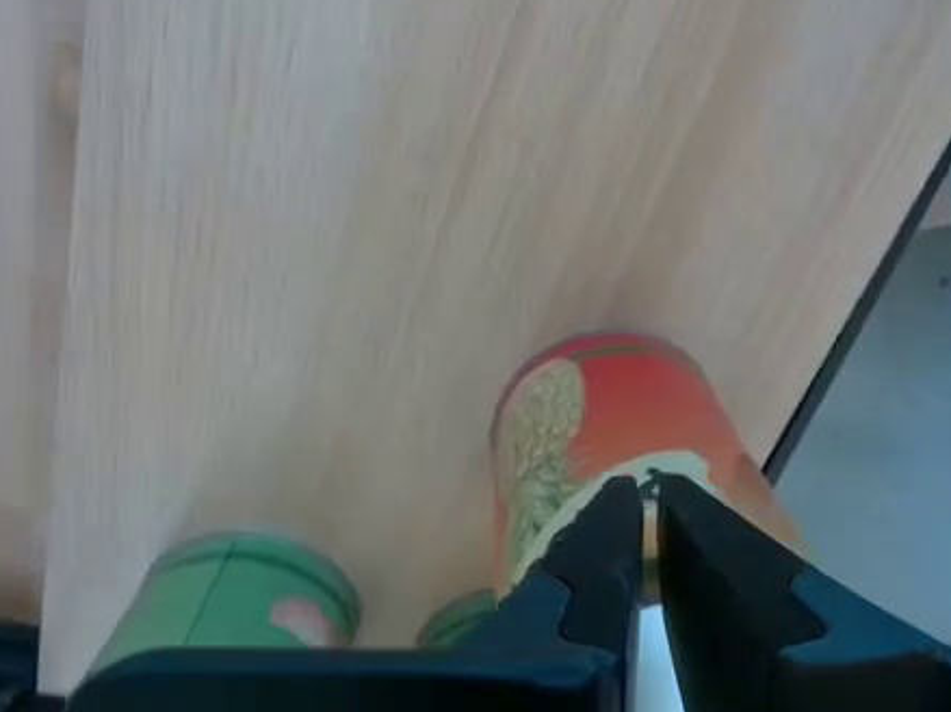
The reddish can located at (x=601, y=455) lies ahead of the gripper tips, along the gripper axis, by 3 cm.
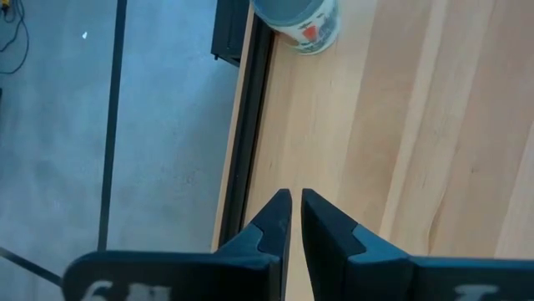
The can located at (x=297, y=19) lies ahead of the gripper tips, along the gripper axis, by 14 cm.
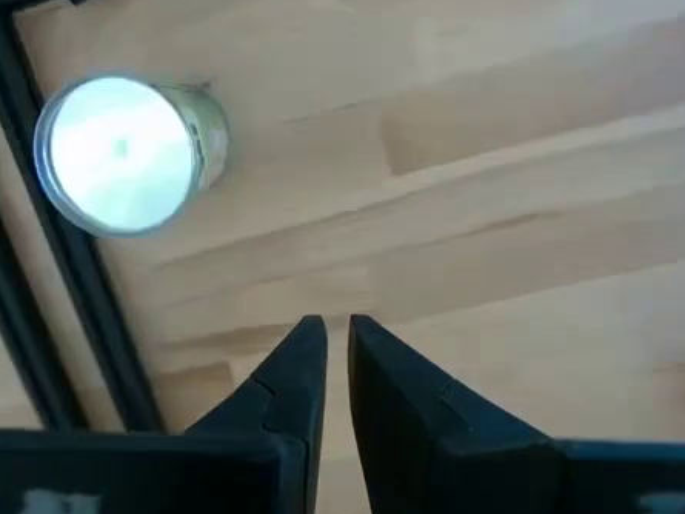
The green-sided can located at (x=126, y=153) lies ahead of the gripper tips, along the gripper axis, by 11 cm.
